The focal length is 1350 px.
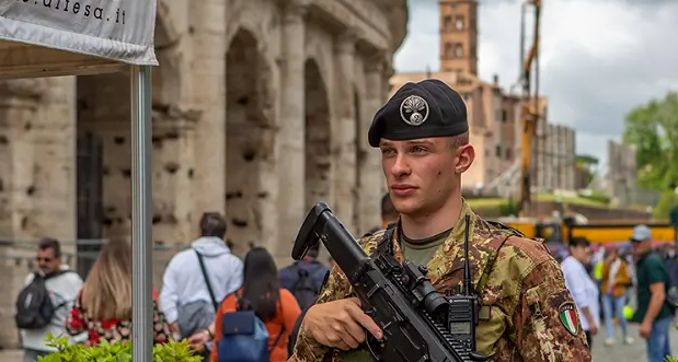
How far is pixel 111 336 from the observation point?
313 inches

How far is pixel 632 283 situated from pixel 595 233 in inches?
982

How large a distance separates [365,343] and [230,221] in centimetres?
2428

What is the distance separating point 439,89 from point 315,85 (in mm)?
29379

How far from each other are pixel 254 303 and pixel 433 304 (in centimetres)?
474

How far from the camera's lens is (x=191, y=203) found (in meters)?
23.2

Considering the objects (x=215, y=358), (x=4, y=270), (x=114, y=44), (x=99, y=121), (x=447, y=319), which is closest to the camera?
(x=447, y=319)

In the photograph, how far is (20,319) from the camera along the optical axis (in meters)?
9.41

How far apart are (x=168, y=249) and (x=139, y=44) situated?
535 inches

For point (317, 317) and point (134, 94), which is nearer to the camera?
point (317, 317)

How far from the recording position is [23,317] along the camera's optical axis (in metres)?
9.46

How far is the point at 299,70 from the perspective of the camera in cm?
2875

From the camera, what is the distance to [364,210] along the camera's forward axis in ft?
122

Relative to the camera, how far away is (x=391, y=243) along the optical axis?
3.64 m

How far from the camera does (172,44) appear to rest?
74.7ft

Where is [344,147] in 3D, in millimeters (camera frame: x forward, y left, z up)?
(34171, -139, 859)

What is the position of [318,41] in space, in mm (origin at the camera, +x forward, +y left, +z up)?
(31944, 491, 3312)

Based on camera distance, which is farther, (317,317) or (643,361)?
(643,361)

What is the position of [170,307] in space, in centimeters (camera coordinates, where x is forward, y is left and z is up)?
(987, 123, -93)

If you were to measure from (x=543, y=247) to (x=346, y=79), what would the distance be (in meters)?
30.0

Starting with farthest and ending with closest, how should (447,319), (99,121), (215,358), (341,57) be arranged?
(341,57) > (99,121) > (215,358) > (447,319)

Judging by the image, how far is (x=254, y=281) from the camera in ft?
26.3

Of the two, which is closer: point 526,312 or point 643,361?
point 526,312
